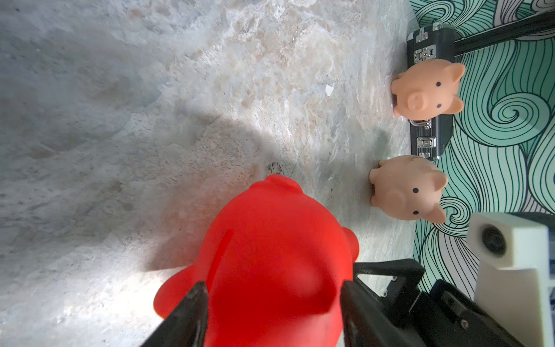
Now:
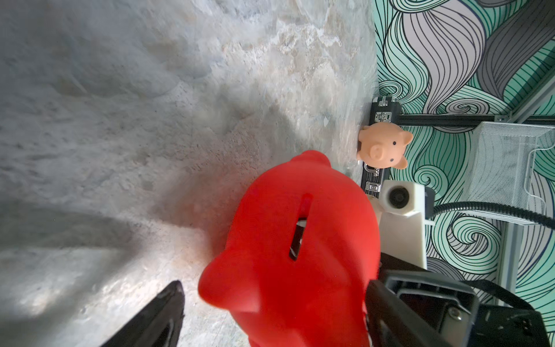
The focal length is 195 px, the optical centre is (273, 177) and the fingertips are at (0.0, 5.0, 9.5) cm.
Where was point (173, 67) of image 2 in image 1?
[122, 105]
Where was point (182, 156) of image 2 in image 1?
[154, 175]
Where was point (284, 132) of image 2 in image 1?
[268, 119]
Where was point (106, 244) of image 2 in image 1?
[106, 256]
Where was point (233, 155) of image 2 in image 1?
[209, 160]
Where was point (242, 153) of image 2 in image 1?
[219, 155]
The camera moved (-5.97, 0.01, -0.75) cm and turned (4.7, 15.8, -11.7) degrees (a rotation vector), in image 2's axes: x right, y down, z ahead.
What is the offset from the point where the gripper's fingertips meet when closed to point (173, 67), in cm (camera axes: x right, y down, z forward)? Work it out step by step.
In image 1: (122, 105)
Lens distortion: small
Corrected for the turn = (122, 105) rotated by (-4.7, -15.8, 11.7) degrees = (43, 62)
Parallax in x = 43 - 173 = -130 px
Pixels from centre = 43 - 273 = -230 px
Depth = (focal length * move right - pixels from centre * move ahead) / parallax = (195 * (-5.97) - (-230) * (-0.75)) / (-130) = (-1164.15 - 172.5) / (-130) = -1336.65 / (-130) = 10.3 cm
Right of the camera ~ -5.3 cm
Down from the camera ~ -5.5 cm
From the fingertips = (right, down, depth) - fingertips = (-5.3, -5.5, 10.3) - (0.0, 5.0, 9.5) = (-5.3, -10.5, 0.8) cm
If I closed now, would that point be between the fingertips? no
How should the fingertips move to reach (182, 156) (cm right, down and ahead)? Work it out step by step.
In image 1: (154, 175)
Lens distortion: small
Corrected for the turn = (154, 175) rotated by (-4.7, -15.8, 11.7) degrees = (66, 156)
Parallax in x = 66 - 182 = -116 px
Pixels from centre = 66 - 273 = -207 px
Depth = (focal length * move right - pixels from centre * move ahead) / parallax = (195 * (-5.97) - (-207) * (-0.75)) / (-116) = (-1164.15 - 155.25) / (-116) = -1319.4 / (-116) = 11.4 cm
Right of the camera = (x - centre x) * depth / focal length = (182 - 273) * 11.4 / 195 = -5.3 cm
Down from the camera = (y - centre y) * depth / focal length = (156 - 177) * 11.4 / 195 = -1.2 cm
From the fingertips = (right, down, depth) - fingertips = (-5.3, -1.2, 11.4) - (0.0, 5.0, 9.5) = (-5.3, -6.2, 1.9) cm
If I closed now, would that point be between the fingertips? no
